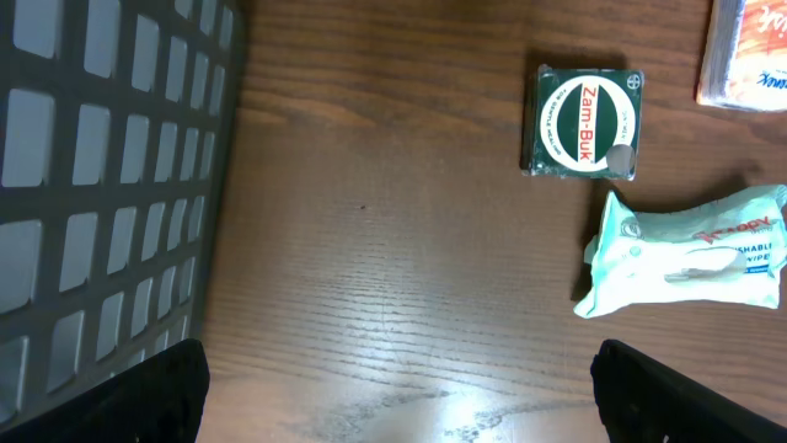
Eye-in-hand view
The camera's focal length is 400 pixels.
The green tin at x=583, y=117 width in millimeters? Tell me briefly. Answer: Looks like 64 millimeters.
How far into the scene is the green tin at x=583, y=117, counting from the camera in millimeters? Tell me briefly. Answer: Depth: 232 millimeters.
